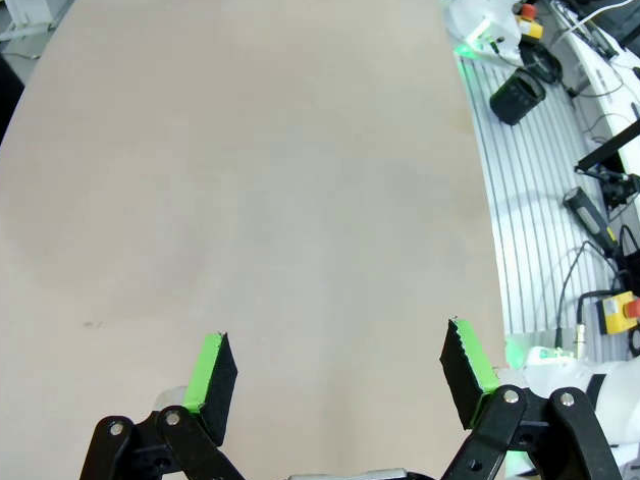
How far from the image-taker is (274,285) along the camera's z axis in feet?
1.129

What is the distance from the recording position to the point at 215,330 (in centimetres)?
32.0

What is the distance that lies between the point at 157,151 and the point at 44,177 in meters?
0.138

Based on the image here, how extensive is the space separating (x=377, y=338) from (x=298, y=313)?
0.082 m

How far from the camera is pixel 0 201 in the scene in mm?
302

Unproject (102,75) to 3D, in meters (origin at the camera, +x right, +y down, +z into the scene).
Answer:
(-0.271, -0.206, 0.374)

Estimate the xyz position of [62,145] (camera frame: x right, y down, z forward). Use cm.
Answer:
(-29.1, -10.8, 33.8)

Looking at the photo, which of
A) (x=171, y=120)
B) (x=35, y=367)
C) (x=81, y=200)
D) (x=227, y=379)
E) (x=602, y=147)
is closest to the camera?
(x=227, y=379)

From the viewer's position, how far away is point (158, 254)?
1.081 ft

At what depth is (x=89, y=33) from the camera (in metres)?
0.390

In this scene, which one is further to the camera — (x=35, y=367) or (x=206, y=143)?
(x=206, y=143)

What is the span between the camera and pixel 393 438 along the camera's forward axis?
0.320 meters

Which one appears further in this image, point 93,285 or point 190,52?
point 190,52

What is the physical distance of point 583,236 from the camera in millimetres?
655

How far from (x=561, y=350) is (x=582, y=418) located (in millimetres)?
537

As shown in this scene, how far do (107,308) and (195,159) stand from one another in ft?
0.574

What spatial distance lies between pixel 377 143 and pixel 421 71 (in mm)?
161

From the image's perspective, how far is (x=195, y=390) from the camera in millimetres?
103

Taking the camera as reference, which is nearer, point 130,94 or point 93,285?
point 93,285

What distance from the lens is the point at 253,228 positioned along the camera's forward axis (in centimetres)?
35.7

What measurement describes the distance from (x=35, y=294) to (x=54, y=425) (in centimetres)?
13.1

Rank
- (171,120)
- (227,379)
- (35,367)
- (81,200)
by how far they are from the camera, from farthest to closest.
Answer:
1. (171,120)
2. (81,200)
3. (35,367)
4. (227,379)

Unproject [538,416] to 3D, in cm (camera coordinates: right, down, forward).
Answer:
(6.3, 5.0, 8.5)
